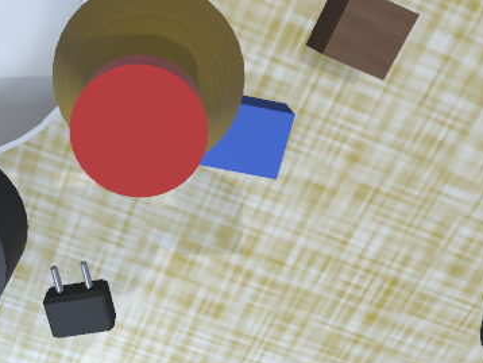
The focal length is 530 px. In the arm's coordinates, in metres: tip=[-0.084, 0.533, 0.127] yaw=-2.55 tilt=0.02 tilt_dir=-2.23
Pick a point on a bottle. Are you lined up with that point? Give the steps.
Bottle: pixel (147, 97)
Going straight down, the gripper lands at: (180, 155)
Error right in the picture: about -0.006 m
Error up in the picture: about 0.025 m
Picture right, in the arm's axes = (cos(yaw), sin(yaw)) = (cos(-2.55), sin(-2.55)) = (-0.830, -0.558)
Picture up, in the arm's axes = (-sin(yaw), cos(yaw)) = (0.558, -0.830)
Move = error right * picture right + error up * picture up = -0.006 * (-0.830, -0.558) + 0.025 * (0.558, -0.830) = (0.019, -0.017) m
Target = tip + move = (-0.084, 0.533) + (0.019, -0.017) = (-0.065, 0.516) m
Length of the move = sqrt(0.019^2 + (-0.017)^2) = 0.025 m
Lined up (within 0.02 m)? 0.025 >= 0.02, so no
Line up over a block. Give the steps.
Block: pixel (254, 139)
Going straight down, the gripper lands at: (180, 155)
Error right in the picture: about 0.041 m
Error up in the picture: about -0.039 m, after correcting for the viewing angle (in raw pixels, the point is above the landing spot)
Picture right, in the arm's axes = (cos(yaw), sin(yaw)) = (cos(-2.55), sin(-2.55)) = (-0.830, -0.558)
Picture up, in the arm's axes = (-sin(yaw), cos(yaw)) = (0.558, -0.830)
Move = error right * picture right + error up * picture up = 0.041 * (-0.830, -0.558) + (-0.039) * (0.558, -0.830) = (-0.056, 0.009) m
Target = tip + move = (-0.084, 0.533) + (-0.056, 0.009) = (-0.140, 0.542) m
Length of the move = sqrt((-0.056)^2 + 0.009^2) = 0.057 m
Already lined up (within 0.02 m)? 0.057 >= 0.02, so no
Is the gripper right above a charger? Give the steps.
Charger: pixel (78, 305)
Going straight down, the gripper lands at: (180, 155)
Error right in the picture: about -0.064 m
Error up in the picture: about -0.145 m
Picture right, in the arm's axes = (cos(yaw), sin(yaw)) = (cos(-2.55), sin(-2.55)) = (-0.830, -0.558)
Picture up, in the arm's axes = (-sin(yaw), cos(yaw)) = (0.558, -0.830)
Move = error right * picture right + error up * picture up = -0.064 * (-0.830, -0.558) + (-0.145) * (0.558, -0.830) = (-0.028, 0.156) m
Target = tip + move = (-0.084, 0.533) + (-0.028, 0.156) = (-0.112, 0.689) m
Length of the move = sqrt((-0.028)^2 + 0.156^2) = 0.158 m
Lined up (within 0.02 m)? 0.158 >= 0.02, so no
